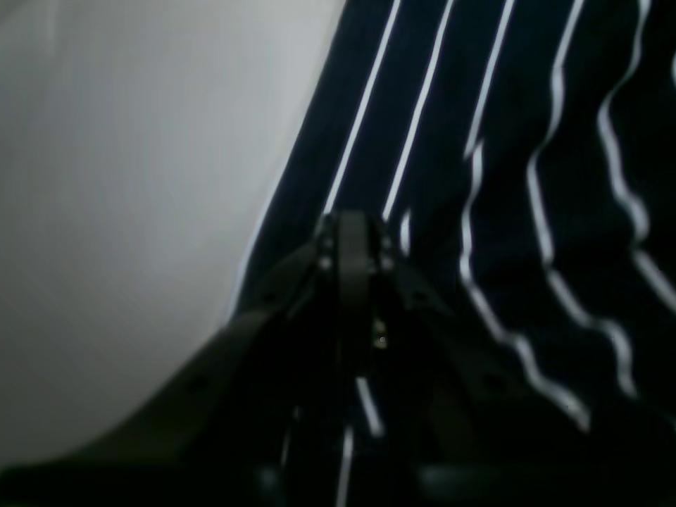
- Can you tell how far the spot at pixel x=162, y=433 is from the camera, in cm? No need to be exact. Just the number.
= 5
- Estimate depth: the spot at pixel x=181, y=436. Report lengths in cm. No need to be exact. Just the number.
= 5
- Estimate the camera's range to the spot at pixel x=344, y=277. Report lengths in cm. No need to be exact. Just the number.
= 10
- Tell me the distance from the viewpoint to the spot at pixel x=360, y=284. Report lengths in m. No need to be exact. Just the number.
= 0.09
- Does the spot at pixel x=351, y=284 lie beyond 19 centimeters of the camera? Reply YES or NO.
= NO
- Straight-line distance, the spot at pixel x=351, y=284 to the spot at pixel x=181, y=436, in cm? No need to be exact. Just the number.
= 5
